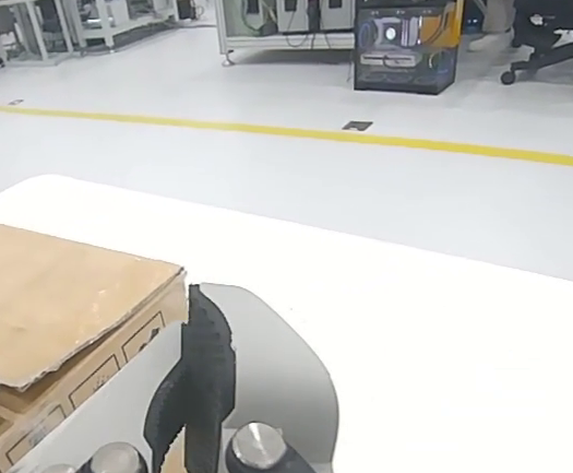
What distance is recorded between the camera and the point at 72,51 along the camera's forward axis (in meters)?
4.91

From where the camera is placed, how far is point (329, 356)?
450 millimetres

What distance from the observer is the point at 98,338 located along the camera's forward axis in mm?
238

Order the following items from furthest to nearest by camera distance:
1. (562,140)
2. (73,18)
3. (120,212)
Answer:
(73,18), (562,140), (120,212)

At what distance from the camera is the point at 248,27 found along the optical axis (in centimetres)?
376.4

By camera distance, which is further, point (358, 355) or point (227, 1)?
point (227, 1)

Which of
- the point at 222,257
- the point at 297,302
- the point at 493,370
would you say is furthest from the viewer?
the point at 222,257

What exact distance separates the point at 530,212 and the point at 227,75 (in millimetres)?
2310

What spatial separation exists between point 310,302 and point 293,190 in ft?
5.34

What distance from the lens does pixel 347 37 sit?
341.9 centimetres

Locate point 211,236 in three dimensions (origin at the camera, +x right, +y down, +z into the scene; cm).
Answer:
(-9.8, 0.1, 65.1)

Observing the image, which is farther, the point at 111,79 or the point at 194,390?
the point at 111,79

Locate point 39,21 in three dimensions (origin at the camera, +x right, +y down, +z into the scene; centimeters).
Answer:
(-225.5, -196.0, 476.2)

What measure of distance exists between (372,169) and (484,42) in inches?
72.33

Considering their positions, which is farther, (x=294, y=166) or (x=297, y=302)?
(x=294, y=166)

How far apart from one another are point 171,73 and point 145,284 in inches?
150.41

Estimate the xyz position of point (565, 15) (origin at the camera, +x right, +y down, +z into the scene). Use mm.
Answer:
(1318, -1041, 2875)

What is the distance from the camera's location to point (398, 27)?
292.5cm

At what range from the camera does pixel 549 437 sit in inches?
14.52

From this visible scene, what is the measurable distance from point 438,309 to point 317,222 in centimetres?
140.4

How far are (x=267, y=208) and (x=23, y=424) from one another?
72.33 inches

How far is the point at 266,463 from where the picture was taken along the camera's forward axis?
8.6 cm

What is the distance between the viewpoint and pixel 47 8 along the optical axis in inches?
193.29
